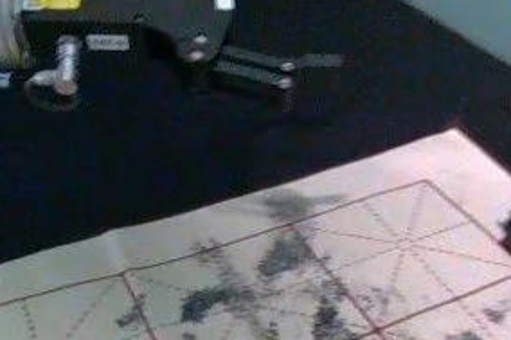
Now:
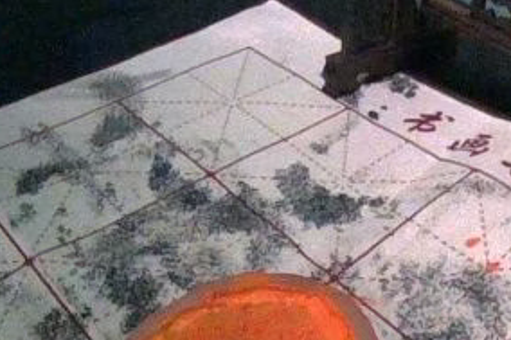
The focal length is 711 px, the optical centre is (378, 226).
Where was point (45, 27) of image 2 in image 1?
[228, 131]
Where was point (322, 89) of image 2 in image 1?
[501, 242]
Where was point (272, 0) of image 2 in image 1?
[454, 130]
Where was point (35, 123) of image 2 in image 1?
[206, 237]
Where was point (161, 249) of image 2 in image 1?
out of view
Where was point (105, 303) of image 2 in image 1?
out of view
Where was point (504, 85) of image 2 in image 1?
out of view
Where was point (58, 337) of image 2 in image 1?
out of view
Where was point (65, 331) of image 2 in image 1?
out of view
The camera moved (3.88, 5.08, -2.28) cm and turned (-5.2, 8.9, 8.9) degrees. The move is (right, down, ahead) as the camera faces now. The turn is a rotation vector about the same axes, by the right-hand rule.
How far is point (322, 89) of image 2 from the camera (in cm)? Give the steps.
Match in image 1: (501, 242)
Lens distortion: small
With the camera's turn undone = (501, 242) rotated by (5.2, -8.9, -8.9) degrees = (386, 167)
Parallax in y = 167 − 89 = 78 px
Pixels from centre = 167 − 226 = -59 px
Depth = (focal length × move down − pixels from centre × move ahead) ÷ parallax = (711 × 5.08 − (-59) × (-2.28)) ÷ 78 = (3611.88 − 134.52) ÷ 78 = 3477.36 ÷ 78 = 44.6 cm
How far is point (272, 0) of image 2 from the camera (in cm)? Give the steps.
Match in image 1: (454, 130)
Lens distortion: small
With the camera's turn undone = (454, 130) rotated by (5.2, -8.9, -8.9) degrees = (323, 62)
Parallax in y = 62 − 0 = 62 px
Pixels from centre = 62 − 226 = -164 px
Depth = (focal length × move down − pixels from centre × move ahead) ÷ parallax = (711 × 5.08 − (-164) × (-2.28)) ÷ 62 = (3611.88 − 373.92) ÷ 62 = 3237.96 ÷ 62 = 52.2 cm
